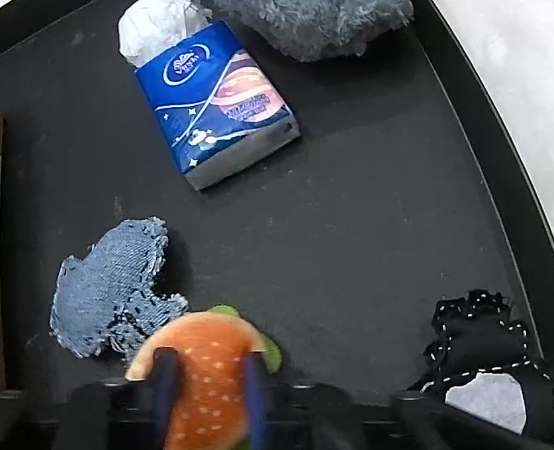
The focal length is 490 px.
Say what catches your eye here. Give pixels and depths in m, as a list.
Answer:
- burger toy (208, 395): 0.119 m

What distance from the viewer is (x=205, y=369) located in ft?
0.396

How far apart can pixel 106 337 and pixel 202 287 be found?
41 millimetres

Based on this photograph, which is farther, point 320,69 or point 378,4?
point 320,69

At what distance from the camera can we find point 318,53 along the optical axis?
0.637ft

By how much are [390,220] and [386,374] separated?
0.055 m

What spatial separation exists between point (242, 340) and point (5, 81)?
0.260 m

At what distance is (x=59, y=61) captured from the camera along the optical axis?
10.51 inches

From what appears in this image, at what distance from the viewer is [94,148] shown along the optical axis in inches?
9.00

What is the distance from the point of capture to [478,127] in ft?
0.540

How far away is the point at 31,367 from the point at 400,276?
6.19 inches

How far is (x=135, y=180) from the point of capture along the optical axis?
213 mm

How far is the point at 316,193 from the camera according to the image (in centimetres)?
18.7

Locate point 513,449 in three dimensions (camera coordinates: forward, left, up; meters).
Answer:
(0.070, -0.041, -0.037)

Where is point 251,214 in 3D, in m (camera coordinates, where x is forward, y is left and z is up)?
(0.191, 0.010, 0.004)

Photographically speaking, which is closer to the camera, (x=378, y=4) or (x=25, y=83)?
(x=378, y=4)

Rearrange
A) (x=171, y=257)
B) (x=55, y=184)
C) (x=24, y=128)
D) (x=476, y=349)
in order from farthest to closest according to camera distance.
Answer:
(x=24, y=128) → (x=55, y=184) → (x=171, y=257) → (x=476, y=349)

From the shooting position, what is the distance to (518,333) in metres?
0.135
